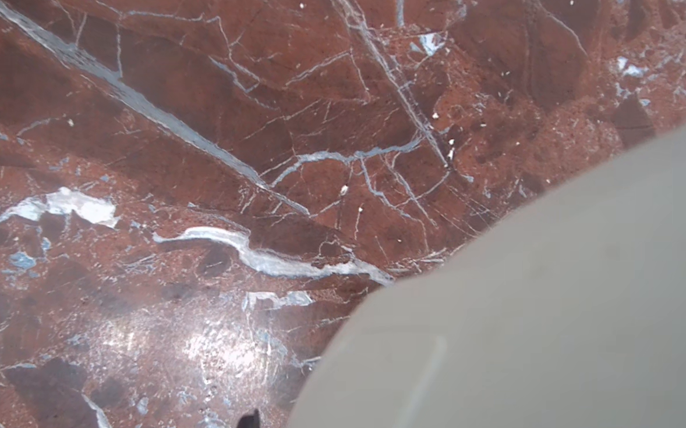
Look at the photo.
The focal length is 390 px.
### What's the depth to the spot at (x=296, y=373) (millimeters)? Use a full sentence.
From the lens, the spot at (x=296, y=373) is about 211 mm away.

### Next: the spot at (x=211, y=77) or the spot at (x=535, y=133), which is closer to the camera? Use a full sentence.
Measured from the camera, the closer of the spot at (x=211, y=77) and the spot at (x=535, y=133) is the spot at (x=211, y=77).

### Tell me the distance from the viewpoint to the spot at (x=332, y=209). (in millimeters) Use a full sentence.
The spot at (x=332, y=209) is at a depth of 203 mm.

